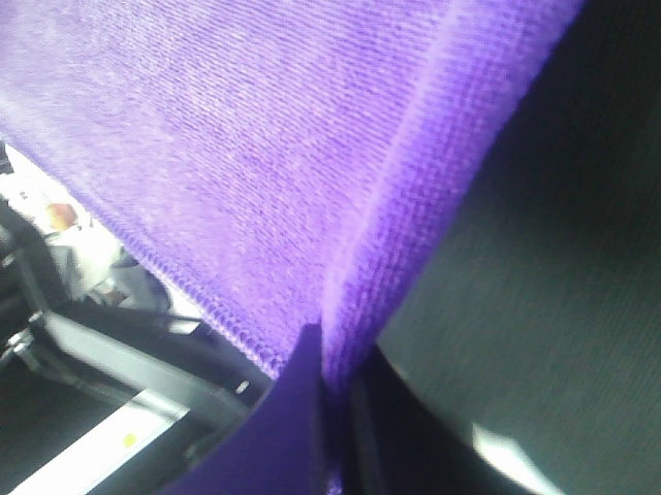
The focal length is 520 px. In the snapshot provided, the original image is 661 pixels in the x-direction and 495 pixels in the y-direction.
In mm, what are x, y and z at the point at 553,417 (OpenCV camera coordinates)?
(78, 66, 183)

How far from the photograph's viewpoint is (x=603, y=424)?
0.560 feet

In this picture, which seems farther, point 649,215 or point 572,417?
point 572,417

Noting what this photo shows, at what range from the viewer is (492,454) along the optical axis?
214 millimetres

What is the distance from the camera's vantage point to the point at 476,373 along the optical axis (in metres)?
0.195

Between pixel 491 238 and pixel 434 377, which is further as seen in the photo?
pixel 434 377

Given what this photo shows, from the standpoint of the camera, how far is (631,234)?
13.2cm

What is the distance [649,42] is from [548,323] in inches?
3.42

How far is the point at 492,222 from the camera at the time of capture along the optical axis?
15.5 centimetres

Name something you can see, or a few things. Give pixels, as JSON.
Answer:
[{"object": "towel", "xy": [258, 155]}]

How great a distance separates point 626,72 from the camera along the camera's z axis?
0.113 metres

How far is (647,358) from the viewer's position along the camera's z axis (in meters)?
0.148

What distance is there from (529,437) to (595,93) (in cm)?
13.4

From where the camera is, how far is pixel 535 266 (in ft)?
0.506

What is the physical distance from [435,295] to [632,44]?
0.337ft

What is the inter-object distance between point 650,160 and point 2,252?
502 millimetres

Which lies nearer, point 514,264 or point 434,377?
point 514,264

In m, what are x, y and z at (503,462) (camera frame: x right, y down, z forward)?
(0.070, 0.095, 0.213)
